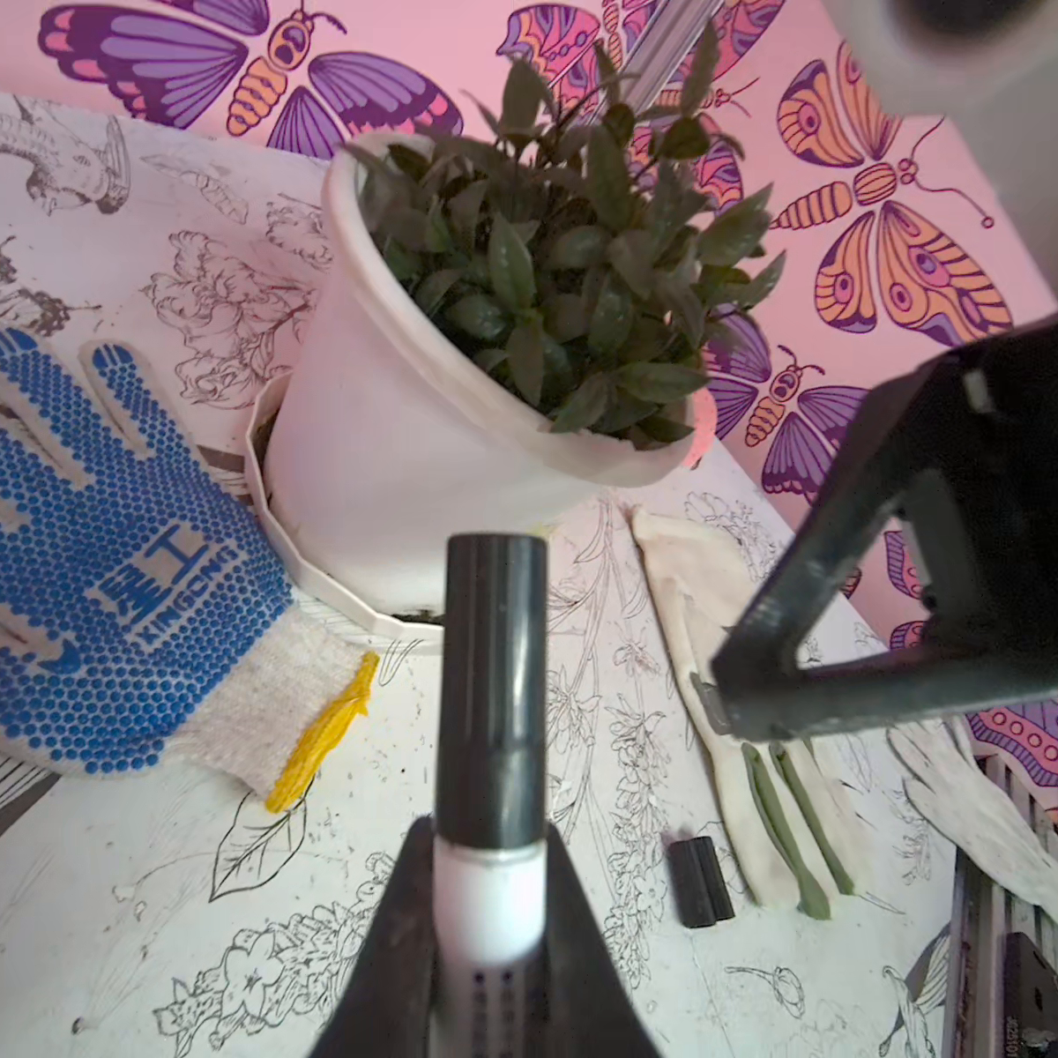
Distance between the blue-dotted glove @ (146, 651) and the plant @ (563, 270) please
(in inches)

7.5 inches

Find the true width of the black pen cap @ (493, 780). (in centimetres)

1.2 centimetres

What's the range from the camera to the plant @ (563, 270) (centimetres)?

19.2 centimetres

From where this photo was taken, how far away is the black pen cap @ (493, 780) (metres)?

0.067 metres

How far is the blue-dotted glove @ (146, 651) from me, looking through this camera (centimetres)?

21.5 centimetres

